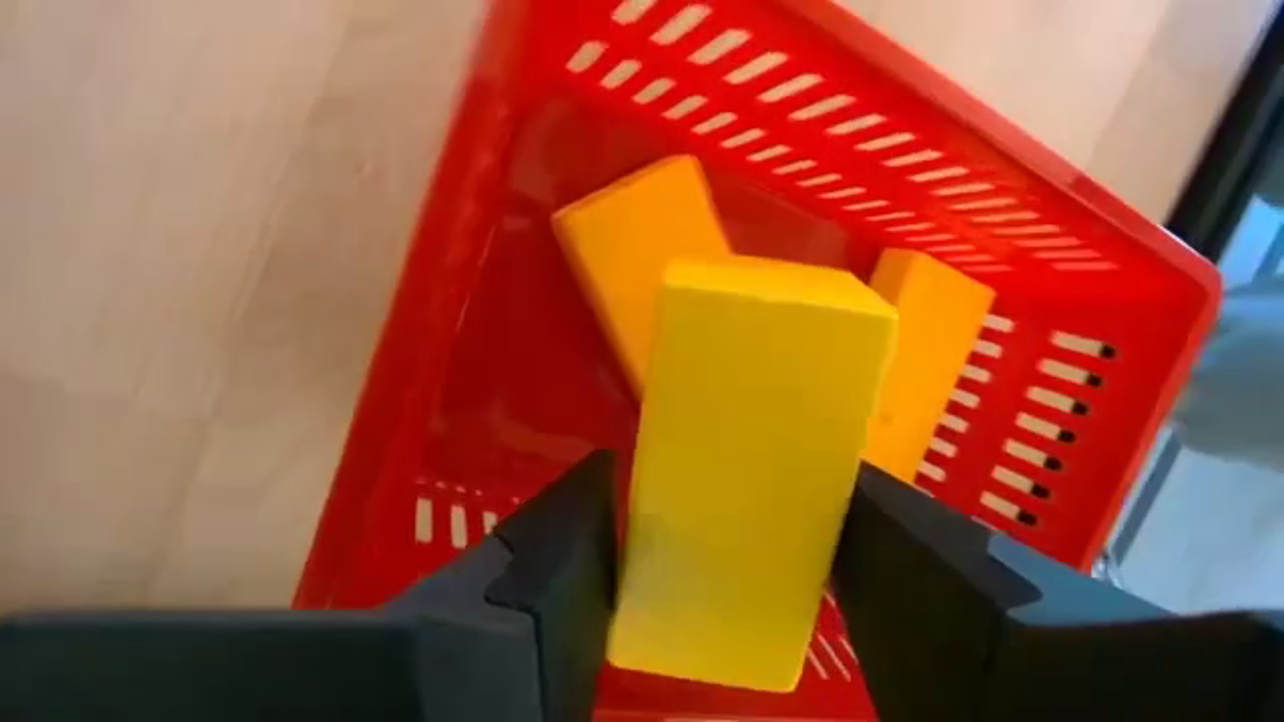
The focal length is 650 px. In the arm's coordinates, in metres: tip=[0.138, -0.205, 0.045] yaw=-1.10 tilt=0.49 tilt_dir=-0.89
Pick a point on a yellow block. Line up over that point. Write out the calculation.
Yellow block: at (747, 472)
Where the gripper would land: (578, 392)
Offset right in the picture: about -0.009 m, after correcting for the viewing angle (in raw pixels, the point is right of the landing spot)
Offset up in the picture: about 0.013 m, after correcting for the viewing angle (in raw pixels, the point is below the landing spot)
Picture right, in the arm's axes = (cos(yaw), sin(yaw)) = (cos(-1.10), sin(-1.10)) = (0.454, -0.891)
Picture up, in the arm's axes = (-sin(yaw), cos(yaw)) = (0.891, 0.454)
Move = offset right * picture right + offset up * picture up = -0.009 * (0.454, -0.891) + 0.013 * (0.891, 0.454) = (0.007, 0.014) m
New position = tip + move = (0.138, -0.205) + (0.007, 0.014) = (0.145, -0.191) m
Distance to move = sqrt(0.007^2 + 0.014^2) = 0.016 m
Lined up already (within 0.02 m)? 0.016 < 0.02, so yes
